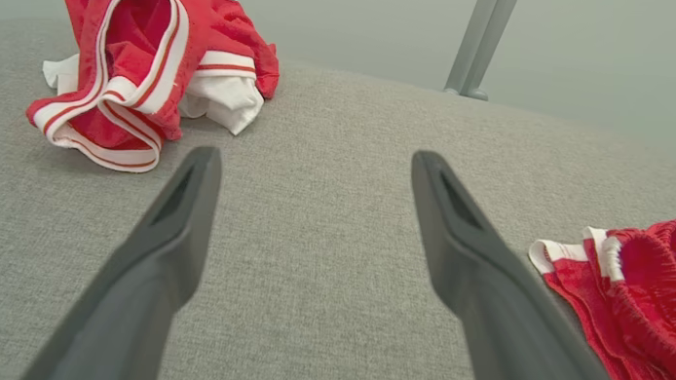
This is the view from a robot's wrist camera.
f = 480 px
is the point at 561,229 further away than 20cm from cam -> Yep
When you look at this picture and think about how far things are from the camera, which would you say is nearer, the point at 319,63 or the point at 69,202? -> point at 69,202
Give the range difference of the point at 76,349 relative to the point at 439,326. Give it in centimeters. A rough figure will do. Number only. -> -19
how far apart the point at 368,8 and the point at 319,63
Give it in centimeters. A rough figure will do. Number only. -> 12
